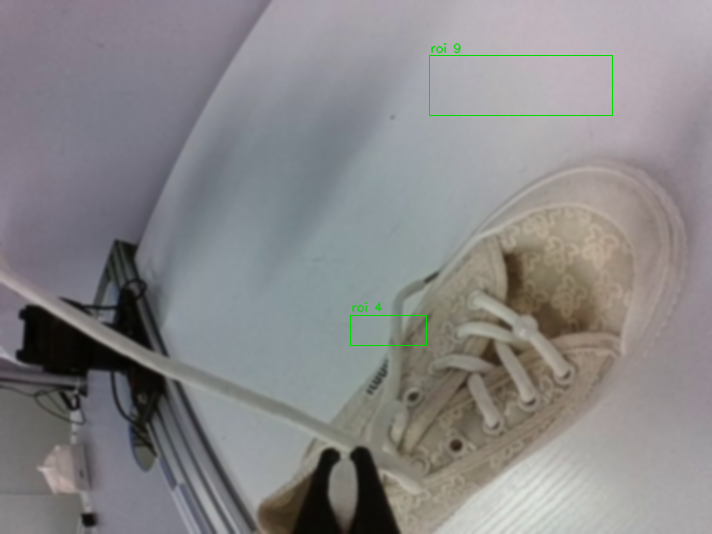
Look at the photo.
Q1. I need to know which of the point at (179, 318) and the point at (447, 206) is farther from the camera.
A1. The point at (179, 318).

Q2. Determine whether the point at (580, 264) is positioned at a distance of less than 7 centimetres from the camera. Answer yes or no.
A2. No.

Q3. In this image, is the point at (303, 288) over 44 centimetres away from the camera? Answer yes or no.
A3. No.

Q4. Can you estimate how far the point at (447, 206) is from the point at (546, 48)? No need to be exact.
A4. 13 centimetres.

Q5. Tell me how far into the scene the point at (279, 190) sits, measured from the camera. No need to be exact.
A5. 33 centimetres.

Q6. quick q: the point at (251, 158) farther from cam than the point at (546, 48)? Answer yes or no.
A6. Yes.

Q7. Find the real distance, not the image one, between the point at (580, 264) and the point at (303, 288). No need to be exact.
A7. 20 centimetres.

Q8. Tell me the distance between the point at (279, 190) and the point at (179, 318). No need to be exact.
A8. 20 centimetres.

